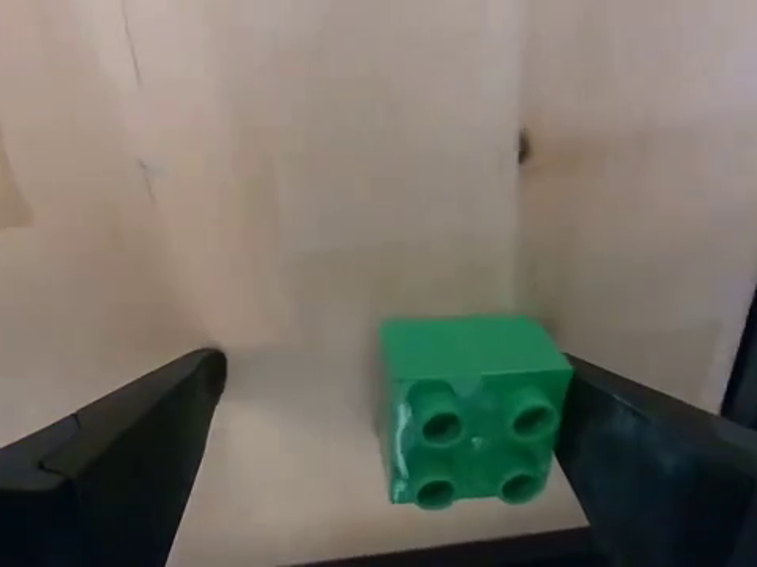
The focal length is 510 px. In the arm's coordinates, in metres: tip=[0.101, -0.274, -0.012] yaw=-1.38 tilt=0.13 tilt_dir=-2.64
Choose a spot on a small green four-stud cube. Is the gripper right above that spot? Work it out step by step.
Small green four-stud cube: at (472, 411)
Spot straight below the gripper: (380, 376)
Gap right in the picture: about 0.013 m
Gap up in the picture: about 0.006 m (as if seen from straight overhead; perspective puts the point's pixel below the landing spot)
Picture right, in the arm's axes = (cos(yaw), sin(yaw)) = (cos(-1.38), sin(-1.38)) = (0.190, -0.982)
Picture up, in the arm's axes = (-sin(yaw), cos(yaw)) = (0.982, 0.190)
Move = gap right * picture right + gap up * picture up = 0.013 * (0.190, -0.982) + 0.006 * (0.982, 0.190) = (0.008, -0.012) m
Target = tip + move = (0.101, -0.274) + (0.008, -0.012) = (0.109, -0.286) m
Distance to move = sqrt(0.008^2 + (-0.012)^2) = 0.014 m
Lined up (within 0.02 m)? 0.014 < 0.02, so yes
